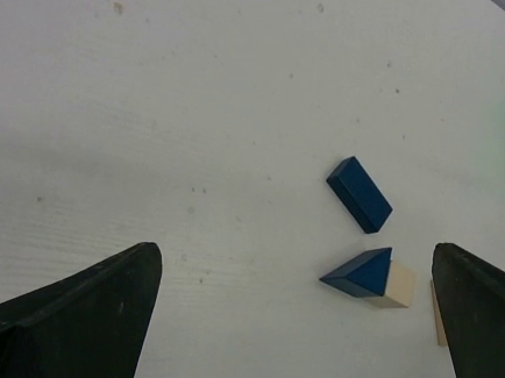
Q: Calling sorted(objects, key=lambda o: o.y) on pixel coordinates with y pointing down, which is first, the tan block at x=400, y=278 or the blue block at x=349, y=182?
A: The blue block.
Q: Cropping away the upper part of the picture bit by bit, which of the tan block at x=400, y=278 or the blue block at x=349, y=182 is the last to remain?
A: The tan block.
